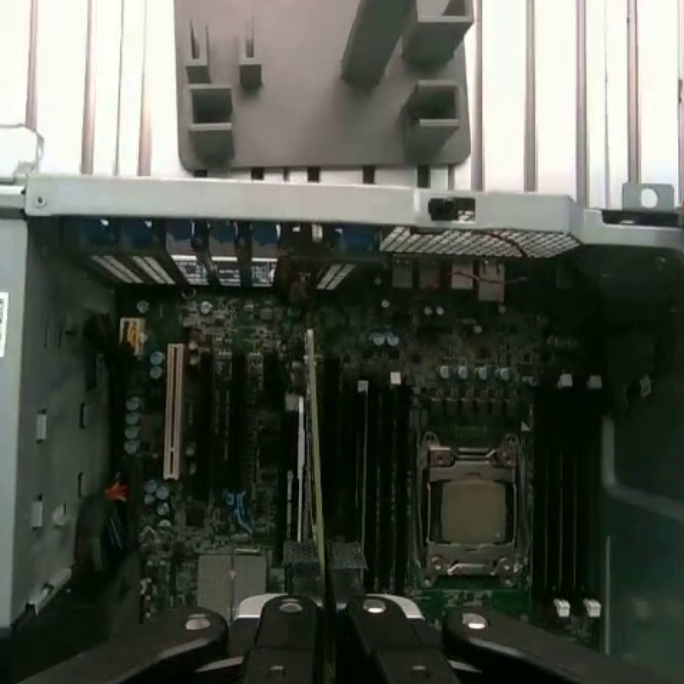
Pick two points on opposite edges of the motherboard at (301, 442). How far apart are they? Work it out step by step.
Actual span ≈ 30.5 cm
Edge pixels: (120, 442), (575, 442)
Span in the image = 575 - 120 = 455 px
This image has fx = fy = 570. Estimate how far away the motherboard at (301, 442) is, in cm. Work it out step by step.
Distance = focal length * actual span / span in the image = 570 * 30.5 / 455 = 38.2 cm
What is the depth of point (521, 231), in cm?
23.6
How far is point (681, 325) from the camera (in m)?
0.316
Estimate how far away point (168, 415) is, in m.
0.358
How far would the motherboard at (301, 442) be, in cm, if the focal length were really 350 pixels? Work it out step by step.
Distance = focal length * actual span / span in the image = 350 * 30.5 / 455 = 23.5 cm
